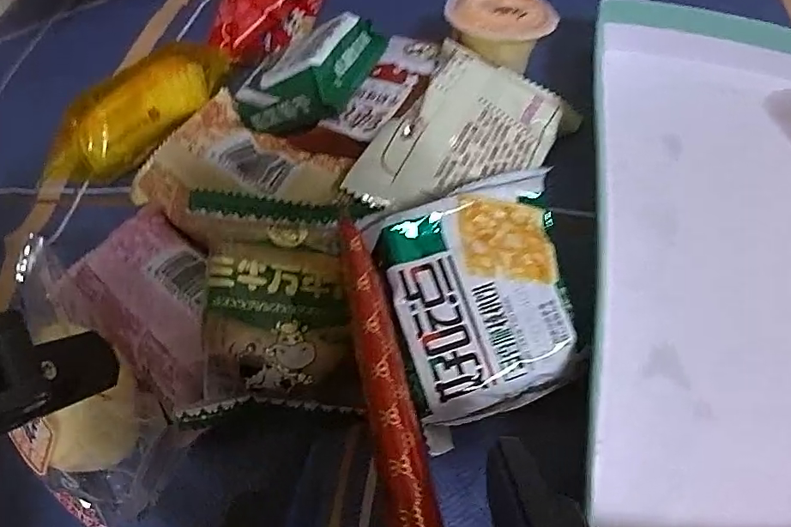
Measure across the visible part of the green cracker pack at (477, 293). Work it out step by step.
True size ≈ 6.4 cm
Endpoints: (449, 197), (510, 405)
Apparent size = sqrt((510 - 449)^2 + (405 - 197)^2) = 217 px
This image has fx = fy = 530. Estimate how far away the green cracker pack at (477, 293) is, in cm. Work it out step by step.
Distance from the camera = focal length * true size / apparent size = 530 * 6.4 / 217 = 15.6 cm
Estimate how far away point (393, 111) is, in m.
0.194
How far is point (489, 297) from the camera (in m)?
0.150
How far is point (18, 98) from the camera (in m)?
0.338
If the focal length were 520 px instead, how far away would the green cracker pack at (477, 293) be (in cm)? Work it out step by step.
Distance from the camera = focal length * true size / apparent size = 520 * 6.4 / 217 = 15.3 cm
